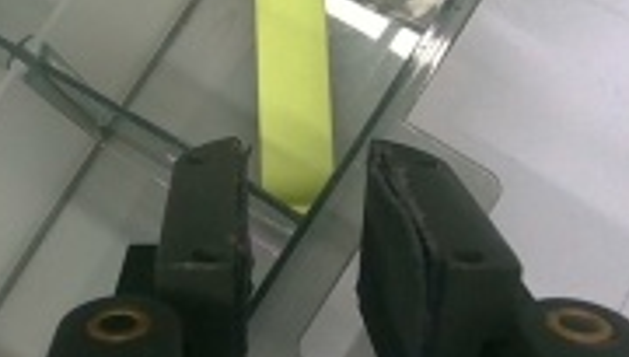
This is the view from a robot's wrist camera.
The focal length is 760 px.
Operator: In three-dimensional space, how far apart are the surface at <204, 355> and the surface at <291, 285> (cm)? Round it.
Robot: around 3 cm
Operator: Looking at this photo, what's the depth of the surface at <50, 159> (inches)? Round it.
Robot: around 5 in
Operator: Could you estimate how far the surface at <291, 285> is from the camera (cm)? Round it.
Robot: around 10 cm
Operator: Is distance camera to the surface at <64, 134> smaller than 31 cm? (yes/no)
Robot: yes
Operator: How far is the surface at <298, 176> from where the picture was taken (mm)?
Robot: around 131 mm
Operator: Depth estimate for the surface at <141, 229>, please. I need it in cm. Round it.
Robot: around 14 cm
